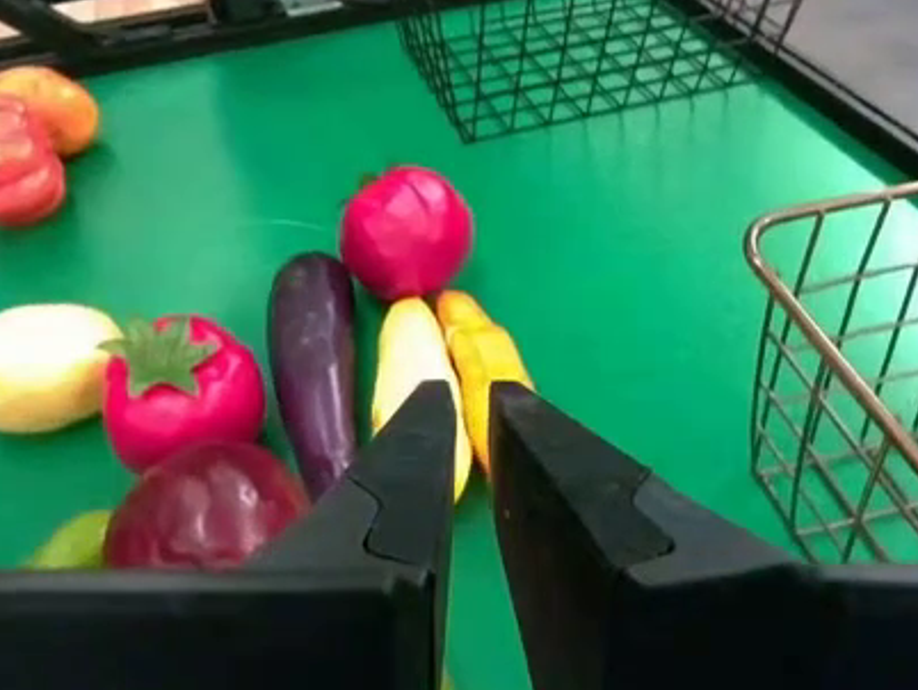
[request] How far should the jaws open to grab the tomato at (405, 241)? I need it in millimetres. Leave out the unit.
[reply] 65
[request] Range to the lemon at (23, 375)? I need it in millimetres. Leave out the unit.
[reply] 319
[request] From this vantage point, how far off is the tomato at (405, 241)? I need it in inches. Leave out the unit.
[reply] 14.1
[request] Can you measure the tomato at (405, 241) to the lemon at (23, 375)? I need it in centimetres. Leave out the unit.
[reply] 18.0
